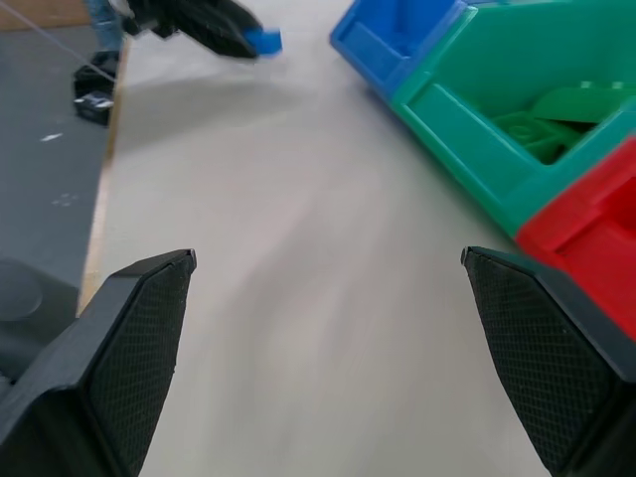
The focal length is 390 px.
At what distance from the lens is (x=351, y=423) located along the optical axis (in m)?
0.13

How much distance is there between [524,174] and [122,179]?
21.2 centimetres

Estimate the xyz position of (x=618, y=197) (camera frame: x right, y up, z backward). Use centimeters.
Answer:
(11.3, 1.4, -14.4)

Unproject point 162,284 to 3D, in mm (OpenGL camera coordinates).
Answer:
(-30, -10, -80)

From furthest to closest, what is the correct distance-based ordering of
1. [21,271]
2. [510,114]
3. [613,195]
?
1. [21,271]
2. [510,114]
3. [613,195]

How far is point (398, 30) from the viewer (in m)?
0.32

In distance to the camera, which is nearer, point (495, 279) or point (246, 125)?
point (495, 279)

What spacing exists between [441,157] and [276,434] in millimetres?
153

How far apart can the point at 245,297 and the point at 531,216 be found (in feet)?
0.41

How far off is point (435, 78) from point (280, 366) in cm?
17.6

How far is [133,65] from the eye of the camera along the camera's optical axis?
348mm

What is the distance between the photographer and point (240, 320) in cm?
16.4

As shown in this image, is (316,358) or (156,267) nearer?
(156,267)

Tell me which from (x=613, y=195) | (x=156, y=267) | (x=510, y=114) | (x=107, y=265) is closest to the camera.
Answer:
(x=156, y=267)

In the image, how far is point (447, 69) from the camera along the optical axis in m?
0.22

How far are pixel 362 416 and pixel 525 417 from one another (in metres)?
0.07

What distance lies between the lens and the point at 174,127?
27.7cm

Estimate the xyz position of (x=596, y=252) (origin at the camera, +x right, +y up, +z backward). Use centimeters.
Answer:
(10.4, -0.6, -14.2)

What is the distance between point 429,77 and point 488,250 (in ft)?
0.51

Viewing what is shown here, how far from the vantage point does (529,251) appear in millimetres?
160

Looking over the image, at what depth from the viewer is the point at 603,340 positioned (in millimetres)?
61

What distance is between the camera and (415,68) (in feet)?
0.75

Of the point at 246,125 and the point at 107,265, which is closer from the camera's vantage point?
the point at 107,265
